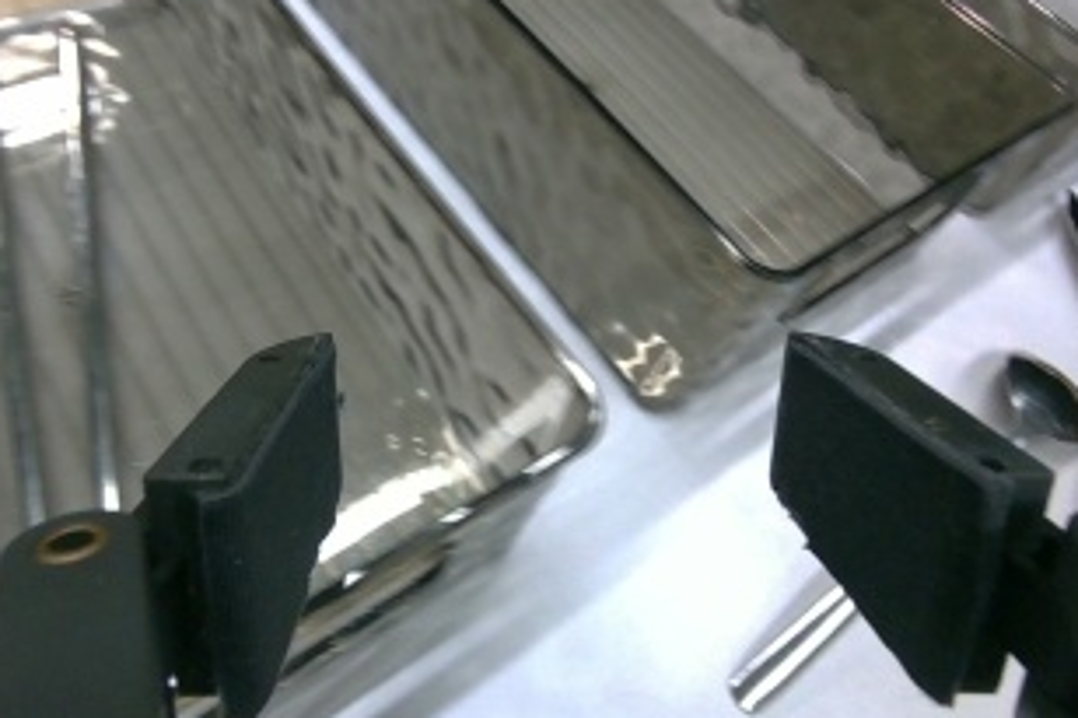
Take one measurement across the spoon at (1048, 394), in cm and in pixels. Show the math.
Actual span ~ 2.9 cm
Edges: (1037, 358), (1062, 439)
Span in the image = sqrt((1062 - 1037)**2 + (439 - 358)**2) = 85 px
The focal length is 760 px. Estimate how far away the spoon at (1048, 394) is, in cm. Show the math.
Depth = focal length * actual span / span in the image = 760 * 2.9 / 85 = 25.9 cm
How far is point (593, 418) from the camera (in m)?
0.147
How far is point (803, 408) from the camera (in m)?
0.094
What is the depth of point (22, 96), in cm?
26.0
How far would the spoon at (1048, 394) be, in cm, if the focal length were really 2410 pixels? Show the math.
Depth = focal length * actual span / span in the image = 2410 * 2.9 / 85 = 82.2 cm
